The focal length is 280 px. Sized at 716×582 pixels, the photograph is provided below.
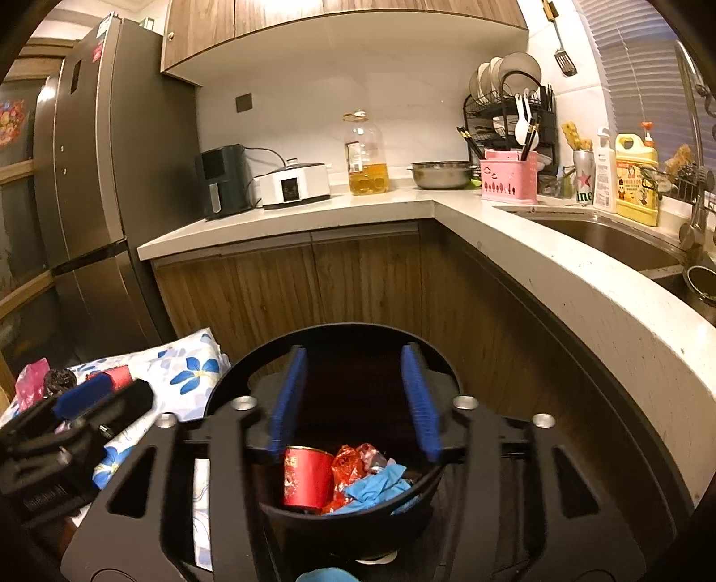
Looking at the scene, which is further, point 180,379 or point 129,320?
point 129,320

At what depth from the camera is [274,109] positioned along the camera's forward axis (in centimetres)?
105.2

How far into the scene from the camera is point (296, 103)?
1045 millimetres

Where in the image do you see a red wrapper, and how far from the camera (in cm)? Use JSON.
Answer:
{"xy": [348, 466], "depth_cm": 30.1}

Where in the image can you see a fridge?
(89,179)

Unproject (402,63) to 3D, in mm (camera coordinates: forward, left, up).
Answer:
(951, -228, 1038)

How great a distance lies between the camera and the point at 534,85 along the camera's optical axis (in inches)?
25.10

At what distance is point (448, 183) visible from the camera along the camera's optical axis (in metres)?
0.948

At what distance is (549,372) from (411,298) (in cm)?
56.0

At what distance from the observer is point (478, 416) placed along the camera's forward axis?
7.2cm

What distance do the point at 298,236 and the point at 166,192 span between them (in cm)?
69.3

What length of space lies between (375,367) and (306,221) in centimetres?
49.4

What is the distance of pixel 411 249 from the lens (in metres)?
0.740

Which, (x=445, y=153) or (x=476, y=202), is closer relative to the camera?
(x=476, y=202)

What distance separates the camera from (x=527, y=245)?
24.7cm

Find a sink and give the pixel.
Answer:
(612, 241)

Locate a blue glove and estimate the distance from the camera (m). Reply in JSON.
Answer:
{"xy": [380, 485], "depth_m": 0.231}

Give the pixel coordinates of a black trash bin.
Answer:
(339, 524)

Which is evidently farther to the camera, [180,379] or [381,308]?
[381,308]

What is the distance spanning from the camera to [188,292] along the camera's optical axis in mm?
812

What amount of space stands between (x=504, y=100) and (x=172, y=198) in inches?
53.27

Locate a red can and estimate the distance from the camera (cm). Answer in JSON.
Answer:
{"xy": [308, 478], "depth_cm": 27.1}

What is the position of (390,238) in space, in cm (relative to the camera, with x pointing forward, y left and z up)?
(73.1, -9.8, 12.5)
